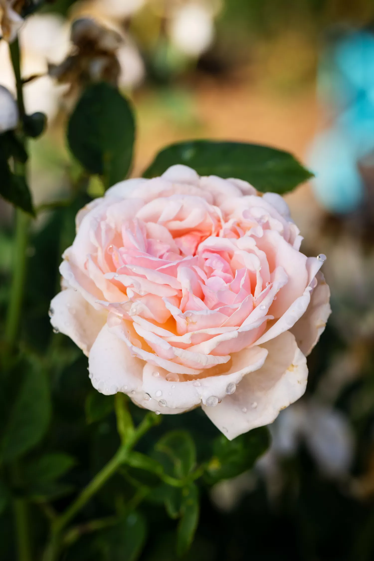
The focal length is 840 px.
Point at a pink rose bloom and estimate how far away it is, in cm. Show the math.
Location: (193, 298)
Opposite edges: (77, 224), (305, 367)
Size in pixels = √((305 − 77)² + (367 − 224)²) = 269 px
Physical size ≈ 9.1 cm
Depth = focal length × physical size / size in pixels = 840 × 9.1 / 269 = 28.4 cm
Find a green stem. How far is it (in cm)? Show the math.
Location: (18, 224)
Opposite edges: (14, 345), (16, 40)
Size in pixels = √((16 − 14)² + (345 − 40)²) = 305 px
Physical size ≈ 13.2 cm
Depth = focal length × physical size / size in pixels = 840 × 13.2 / 305 = 36.4 cm
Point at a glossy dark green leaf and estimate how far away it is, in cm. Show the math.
Location: (234, 164)
Opposite edges: (158, 154), (312, 175)
Size in pixels = √((312 − 158)² + (175 − 154)²) = 155 px
Physical size ≈ 6.3 cm
Depth = focal length × physical size / size in pixels = 840 × 6.3 / 155 = 34.1 cm
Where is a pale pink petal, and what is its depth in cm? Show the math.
Location: (199, 385)
Opposite edges: (149, 395), (263, 363)
Size in pixels = √((263 − 149)² + (395 − 363)²) = 118 px
Physical size ≈ 3.8 cm
Depth = focal length × physical size / size in pixels = 840 × 3.8 / 118 = 27.1 cm
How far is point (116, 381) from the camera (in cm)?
27.1
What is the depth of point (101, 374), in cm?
27.2
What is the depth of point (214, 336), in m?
0.276
